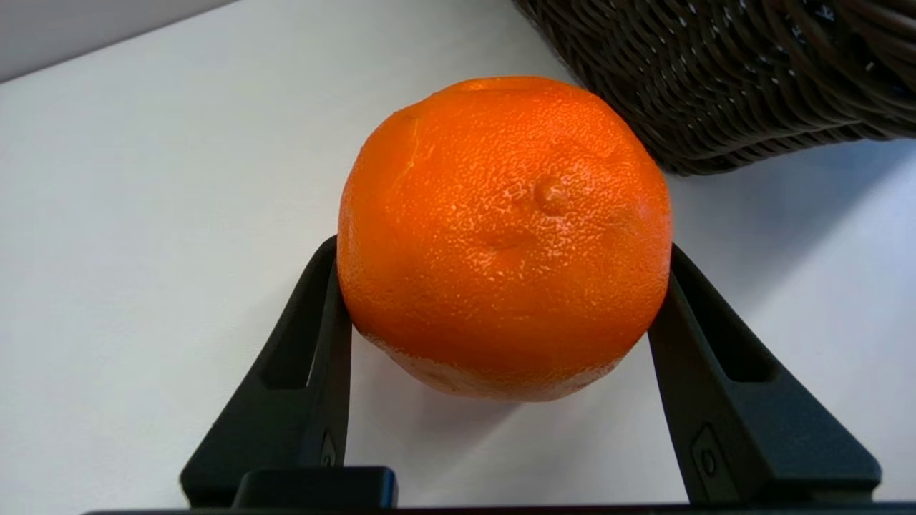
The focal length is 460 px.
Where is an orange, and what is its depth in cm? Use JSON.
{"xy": [504, 238], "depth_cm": 7.5}
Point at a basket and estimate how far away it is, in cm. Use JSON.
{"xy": [742, 81], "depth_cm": 12.7}
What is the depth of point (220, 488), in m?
0.065
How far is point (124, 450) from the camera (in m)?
0.124
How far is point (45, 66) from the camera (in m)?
0.156
